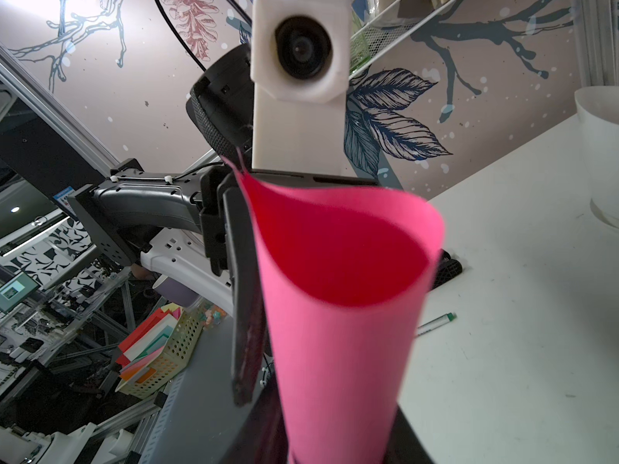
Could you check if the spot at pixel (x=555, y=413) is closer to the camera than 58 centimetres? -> yes
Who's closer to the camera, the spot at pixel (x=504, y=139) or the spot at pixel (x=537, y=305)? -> the spot at pixel (x=537, y=305)
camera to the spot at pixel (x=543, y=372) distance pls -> 28.0 centimetres
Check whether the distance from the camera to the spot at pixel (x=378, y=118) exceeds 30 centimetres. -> yes
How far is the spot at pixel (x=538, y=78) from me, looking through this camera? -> 55.8 centimetres
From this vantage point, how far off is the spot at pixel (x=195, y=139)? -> 64.5 centimetres
